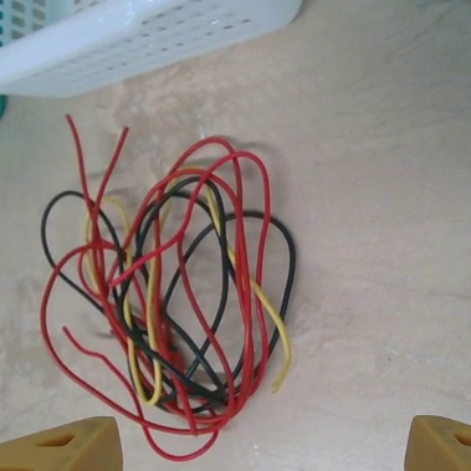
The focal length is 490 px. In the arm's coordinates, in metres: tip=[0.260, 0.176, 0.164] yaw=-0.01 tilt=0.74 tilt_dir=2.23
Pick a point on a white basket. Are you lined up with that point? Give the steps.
White basket: at (116, 31)
Going straight down, the gripper lands at: (428, 361)
Gap right in the image ~ -0.094 m
Gap up in the image ~ 0.133 m
Image right, in the arm's axes = (cos(yaw), sin(yaw)) = (cos(-0.01), sin(-0.01)) = (1.000, -0.010)
Image up, in the arm's axes = (-sin(yaw), cos(yaw)) = (0.010, 1.000)
Move = gap right * image right + gap up * image up = -0.094 * (1.000, -0.010) + 0.133 * (0.010, 1.000) = (-0.093, 0.134) m
New position = tip + move = (0.260, 0.176) + (-0.093, 0.134) = (0.167, 0.310) m
Length of the move = sqrt((-0.093)**2 + 0.134**2) = 0.163 m
Lined up (within 0.02 m)? 0.163 >= 0.02, so no
